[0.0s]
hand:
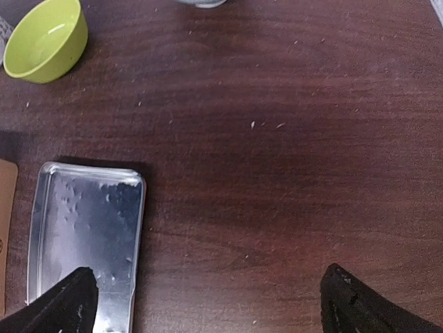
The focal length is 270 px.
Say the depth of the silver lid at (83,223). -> Around 8.6 in.
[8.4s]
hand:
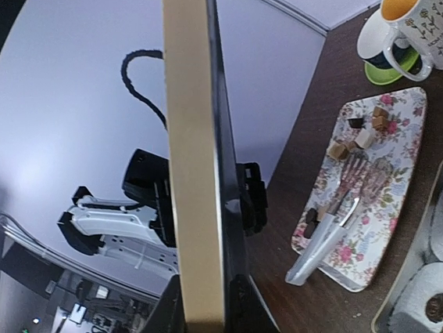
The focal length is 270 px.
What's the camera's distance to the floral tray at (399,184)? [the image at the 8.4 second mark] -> Around 11.2 in.
